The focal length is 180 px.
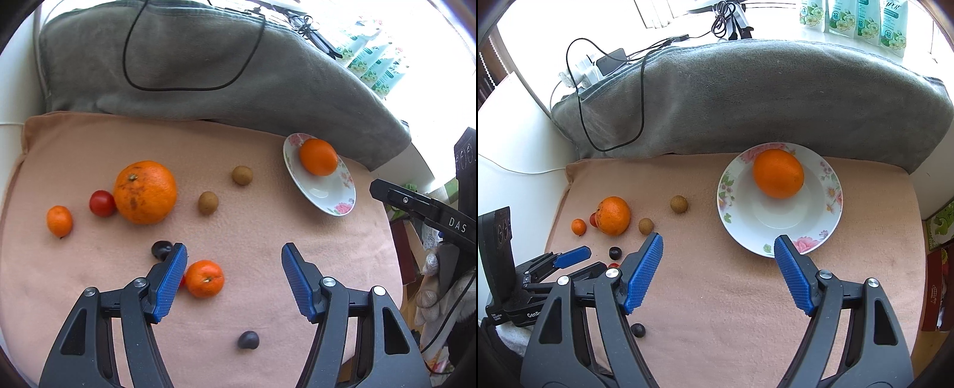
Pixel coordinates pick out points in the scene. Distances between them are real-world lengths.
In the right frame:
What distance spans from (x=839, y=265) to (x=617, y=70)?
1.558 ft

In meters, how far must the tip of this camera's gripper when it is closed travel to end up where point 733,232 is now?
0.10

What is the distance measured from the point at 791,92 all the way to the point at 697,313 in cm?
30.1

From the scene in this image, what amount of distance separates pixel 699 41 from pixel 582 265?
461 mm

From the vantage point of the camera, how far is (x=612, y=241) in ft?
0.96

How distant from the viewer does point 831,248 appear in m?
0.21

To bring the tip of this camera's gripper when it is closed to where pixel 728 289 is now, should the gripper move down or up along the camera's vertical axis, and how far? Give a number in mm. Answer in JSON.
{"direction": "down", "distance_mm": 95}

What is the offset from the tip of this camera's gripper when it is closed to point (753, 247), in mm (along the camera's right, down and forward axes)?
(42, 34, 80)

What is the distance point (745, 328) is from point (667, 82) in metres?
0.33

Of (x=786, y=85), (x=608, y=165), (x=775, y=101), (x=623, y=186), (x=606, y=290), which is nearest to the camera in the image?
(x=606, y=290)

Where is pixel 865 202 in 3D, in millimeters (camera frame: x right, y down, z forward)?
(233, 23, 216)

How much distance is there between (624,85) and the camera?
0.707 ft

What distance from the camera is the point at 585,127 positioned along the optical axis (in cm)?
31.1

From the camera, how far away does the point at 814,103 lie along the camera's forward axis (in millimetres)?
185

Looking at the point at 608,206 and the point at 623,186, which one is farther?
the point at 623,186

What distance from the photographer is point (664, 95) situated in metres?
0.23

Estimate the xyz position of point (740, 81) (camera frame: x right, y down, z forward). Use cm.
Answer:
(2.7, -12.0, 18.1)

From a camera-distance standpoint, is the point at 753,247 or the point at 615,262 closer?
the point at 753,247

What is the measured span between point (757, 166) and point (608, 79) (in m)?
0.27

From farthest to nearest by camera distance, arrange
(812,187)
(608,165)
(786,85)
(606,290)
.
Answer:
(608,165)
(812,187)
(786,85)
(606,290)

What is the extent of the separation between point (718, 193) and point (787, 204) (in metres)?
0.10

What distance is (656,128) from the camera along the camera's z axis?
27.9 centimetres

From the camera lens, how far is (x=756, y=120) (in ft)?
0.75

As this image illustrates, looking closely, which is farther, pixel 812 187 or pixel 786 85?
pixel 812 187

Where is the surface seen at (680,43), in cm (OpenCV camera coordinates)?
(-6.2, -24.9, 24.0)

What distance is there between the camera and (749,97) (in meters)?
0.20

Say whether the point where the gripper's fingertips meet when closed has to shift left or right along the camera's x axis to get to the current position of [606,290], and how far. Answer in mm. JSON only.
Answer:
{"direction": "left", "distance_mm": 47}
